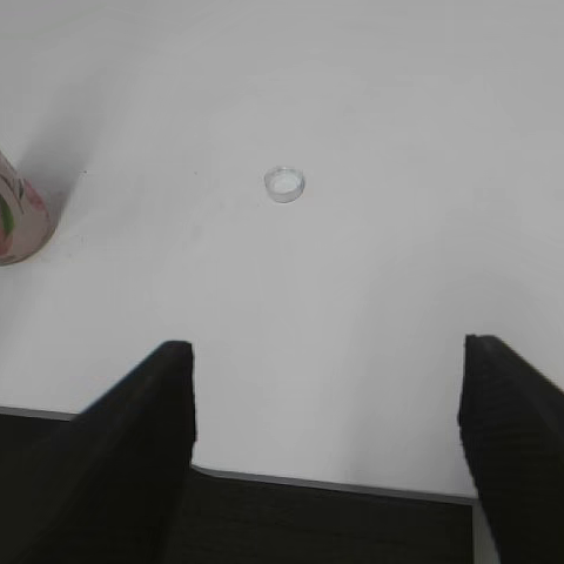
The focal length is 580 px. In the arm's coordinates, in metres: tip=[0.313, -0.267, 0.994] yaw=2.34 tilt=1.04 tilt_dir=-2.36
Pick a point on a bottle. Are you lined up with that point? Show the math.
Bottle: pixel (1, 214)
Going straight down, the gripper lands at: (336, 553)
Error right in the image: about -0.223 m
Error up in the image: about 0.208 m
Image right, in the arm's axes = (cos(yaw), sin(yaw)) = (cos(2.34), sin(2.34)) = (-0.696, 0.718)
Image up, in the arm's axes = (-sin(yaw), cos(yaw)) = (-0.718, -0.696)
Move = error right * image right + error up * image up = -0.223 * (-0.696, 0.718) + 0.208 * (-0.718, -0.696) = (0.006, -0.305) m
Target = tip + move = (0.313, -0.267) + (0.006, -0.305) = (0.319, -0.572) m
Length of the move = sqrt(0.006^2 + (-0.305)^2) = 0.305 m
Lined up (within 0.02 m)? 0.305 >= 0.02, so no
